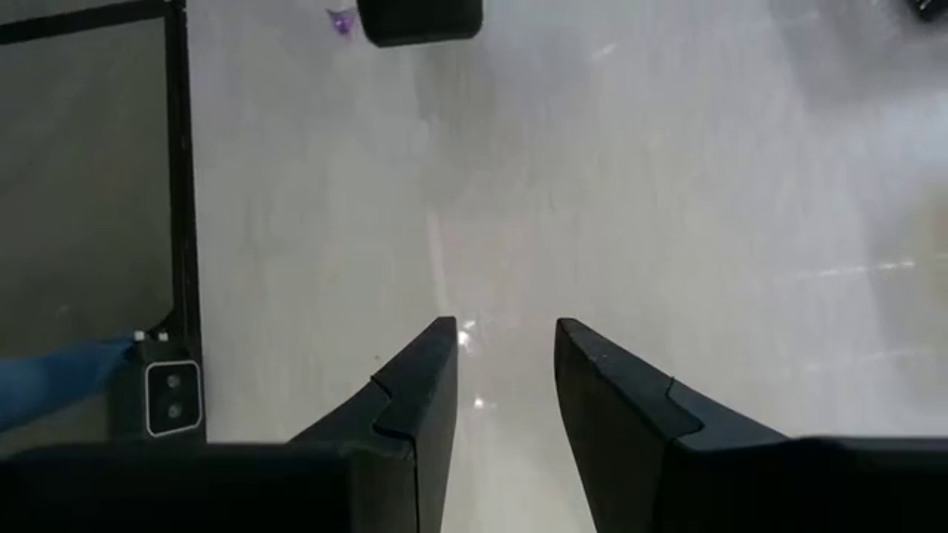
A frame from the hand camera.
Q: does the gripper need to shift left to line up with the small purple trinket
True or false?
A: True
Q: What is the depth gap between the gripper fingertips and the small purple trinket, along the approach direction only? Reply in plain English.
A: Around 0.302 metres forward.
